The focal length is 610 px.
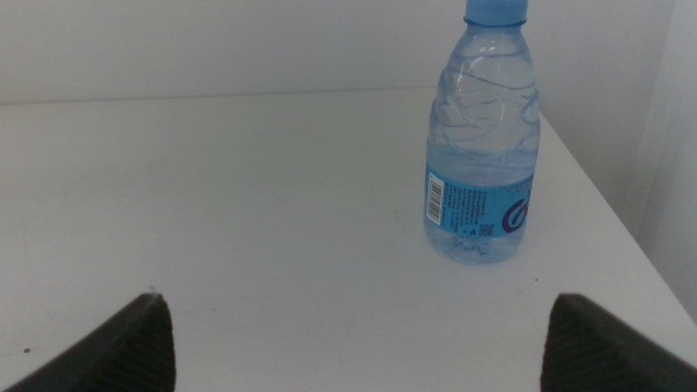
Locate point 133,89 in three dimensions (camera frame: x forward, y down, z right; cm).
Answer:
(61.4, -10.9, -22.1)

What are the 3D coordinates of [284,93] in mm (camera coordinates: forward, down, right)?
(637, -107, -68)

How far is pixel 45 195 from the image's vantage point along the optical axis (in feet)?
1.55

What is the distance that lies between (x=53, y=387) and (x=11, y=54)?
1.984 feet

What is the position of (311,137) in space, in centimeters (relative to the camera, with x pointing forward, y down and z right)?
(56.0, -5.4, -3.4)

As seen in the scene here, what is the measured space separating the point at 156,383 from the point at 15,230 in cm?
38.6

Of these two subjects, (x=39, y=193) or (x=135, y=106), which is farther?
(x=135, y=106)

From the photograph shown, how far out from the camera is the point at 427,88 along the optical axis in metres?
0.65

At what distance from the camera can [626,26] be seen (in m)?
0.62

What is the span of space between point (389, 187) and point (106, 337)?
1.303ft

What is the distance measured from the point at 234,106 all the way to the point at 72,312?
309mm

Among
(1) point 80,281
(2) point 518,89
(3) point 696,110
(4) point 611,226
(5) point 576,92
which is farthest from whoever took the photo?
(5) point 576,92

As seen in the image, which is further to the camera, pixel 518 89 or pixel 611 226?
pixel 611 226

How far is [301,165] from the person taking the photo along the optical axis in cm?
51.5

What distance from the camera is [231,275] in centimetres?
39.3

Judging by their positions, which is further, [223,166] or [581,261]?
[223,166]

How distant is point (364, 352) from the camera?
0.34 m

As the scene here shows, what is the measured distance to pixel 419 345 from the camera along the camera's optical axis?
343mm

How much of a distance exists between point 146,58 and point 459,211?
0.38 m

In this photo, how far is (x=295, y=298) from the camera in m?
0.37

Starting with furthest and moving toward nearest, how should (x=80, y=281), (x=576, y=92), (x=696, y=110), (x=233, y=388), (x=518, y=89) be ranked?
(x=576, y=92) → (x=696, y=110) → (x=80, y=281) → (x=518, y=89) → (x=233, y=388)

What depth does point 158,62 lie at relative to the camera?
600 millimetres

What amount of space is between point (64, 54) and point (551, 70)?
1.617ft
